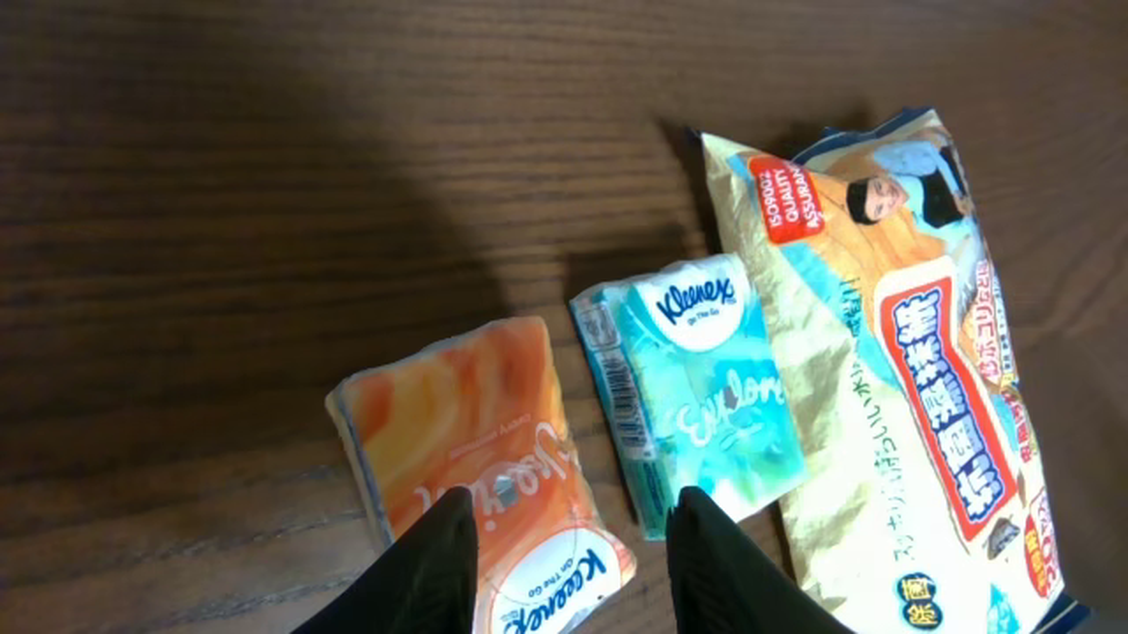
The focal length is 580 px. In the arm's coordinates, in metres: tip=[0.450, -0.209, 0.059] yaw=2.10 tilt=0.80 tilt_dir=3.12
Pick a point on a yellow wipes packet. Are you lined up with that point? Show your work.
Yellow wipes packet: pixel (919, 525)
Where the gripper would land if lowered straight down: (492, 500)
Offset right in the picture ≈ 0.137 m
Offset up in the picture ≈ -0.013 m
Picture right, in the arm's axes = (cos(yaw), sin(yaw)) = (cos(2.10), sin(2.10)) = (-0.505, 0.863)
Picture up, in the arm's axes = (-sin(yaw), cos(yaw)) = (-0.863, -0.505)
Move = offset right × picture right + offset up × picture up = 0.137 × (-0.505, 0.863) + (-0.013) × (-0.863, -0.505) = (-0.058, 0.125) m
Goal = tip + move = (0.450, -0.209) + (-0.058, 0.125) = (0.392, -0.084) m
Length of the move = √((-0.058)² + 0.125²) = 0.138 m
Lined up (within 0.02 m)? 0.138 ≥ 0.02, so no
